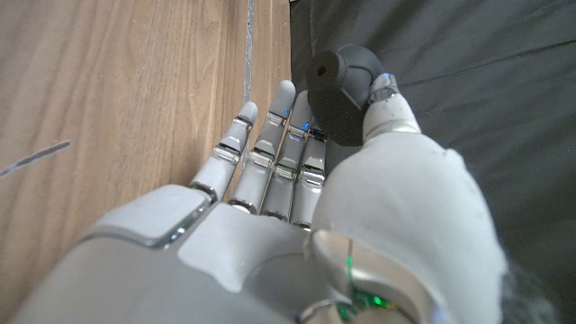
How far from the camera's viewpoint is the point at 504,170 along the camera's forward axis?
0.442 metres

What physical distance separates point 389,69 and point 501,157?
32.4 cm

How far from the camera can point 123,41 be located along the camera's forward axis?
141 millimetres

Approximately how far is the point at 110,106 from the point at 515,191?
2.214 feet

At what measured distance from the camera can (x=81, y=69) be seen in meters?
0.116

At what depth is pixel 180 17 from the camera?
7.72 inches

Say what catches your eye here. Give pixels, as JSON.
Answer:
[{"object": "blower", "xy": [345, 90]}]

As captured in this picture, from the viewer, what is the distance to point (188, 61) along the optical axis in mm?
200

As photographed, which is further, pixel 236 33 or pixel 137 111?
pixel 236 33

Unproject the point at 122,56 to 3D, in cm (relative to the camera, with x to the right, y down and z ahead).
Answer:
(-11.8, -7.3, 13.9)

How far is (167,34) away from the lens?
0.179m

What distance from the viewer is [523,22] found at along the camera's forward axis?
49.3cm

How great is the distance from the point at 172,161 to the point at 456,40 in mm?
709

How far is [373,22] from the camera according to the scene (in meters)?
0.591

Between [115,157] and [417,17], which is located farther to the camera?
[417,17]

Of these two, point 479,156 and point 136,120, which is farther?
point 479,156

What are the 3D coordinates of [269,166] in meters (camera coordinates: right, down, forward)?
(-0.013, -0.001, 0.121)

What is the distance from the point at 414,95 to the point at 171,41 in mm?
552
